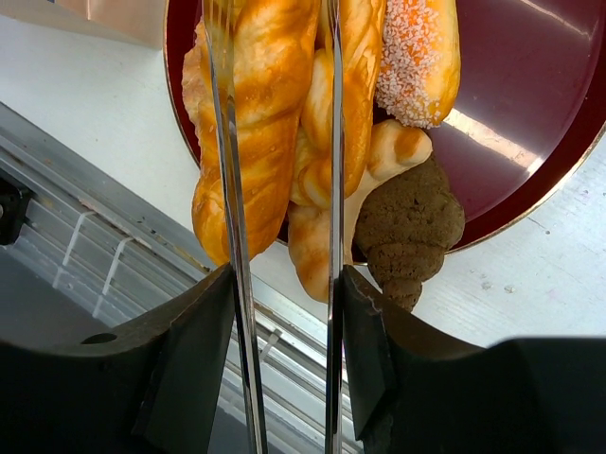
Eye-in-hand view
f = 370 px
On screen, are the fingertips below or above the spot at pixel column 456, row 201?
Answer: Below
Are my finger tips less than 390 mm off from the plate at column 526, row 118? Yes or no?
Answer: Yes
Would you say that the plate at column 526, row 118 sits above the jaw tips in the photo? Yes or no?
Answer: Yes
